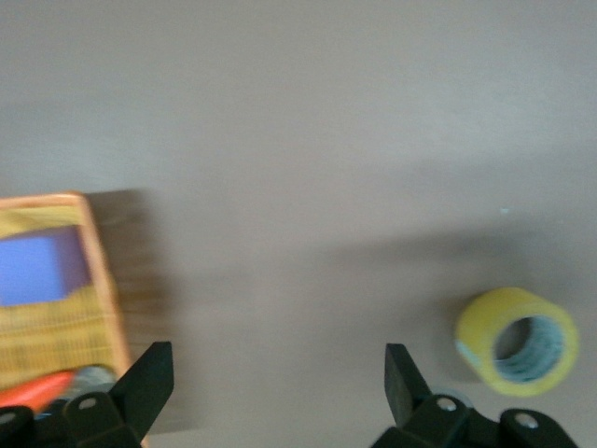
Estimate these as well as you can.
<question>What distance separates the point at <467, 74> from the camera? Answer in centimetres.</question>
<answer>38.1 cm.</answer>
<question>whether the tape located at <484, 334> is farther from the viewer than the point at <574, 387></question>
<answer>No.</answer>
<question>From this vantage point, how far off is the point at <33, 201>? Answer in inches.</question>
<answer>12.5 in.</answer>
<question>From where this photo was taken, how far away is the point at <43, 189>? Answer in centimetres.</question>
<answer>37.6 cm.</answer>
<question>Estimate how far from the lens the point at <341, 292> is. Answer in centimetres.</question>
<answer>40.9 cm.</answer>
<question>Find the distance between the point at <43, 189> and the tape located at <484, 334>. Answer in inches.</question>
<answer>19.1 in.</answer>
